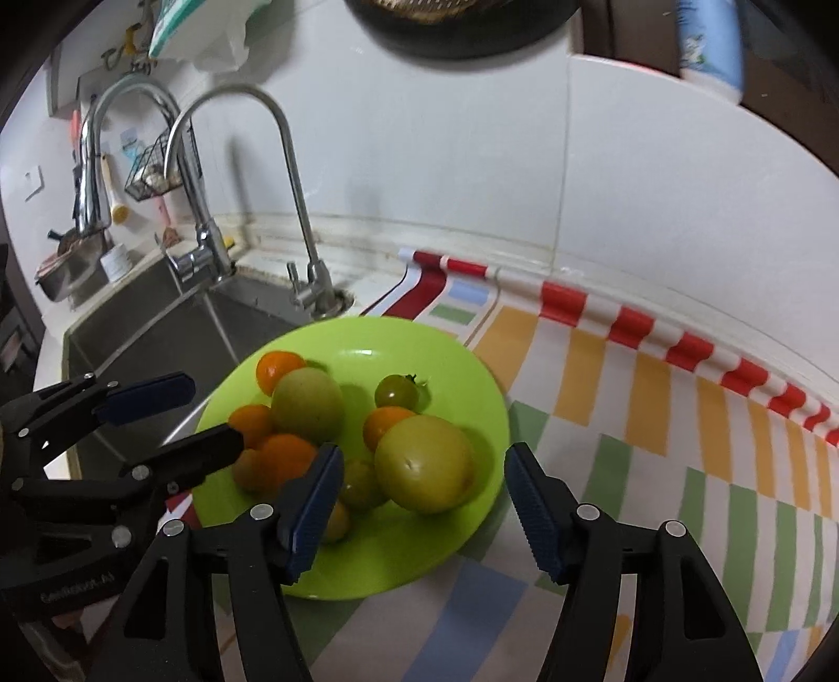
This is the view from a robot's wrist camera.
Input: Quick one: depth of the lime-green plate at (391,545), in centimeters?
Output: ~14.4 cm
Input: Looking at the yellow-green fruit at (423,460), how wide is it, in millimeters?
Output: ~47 mm
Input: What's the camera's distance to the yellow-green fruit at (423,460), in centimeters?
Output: ~14.0 cm
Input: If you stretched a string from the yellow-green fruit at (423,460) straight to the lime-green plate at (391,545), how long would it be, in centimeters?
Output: ~5.2 cm
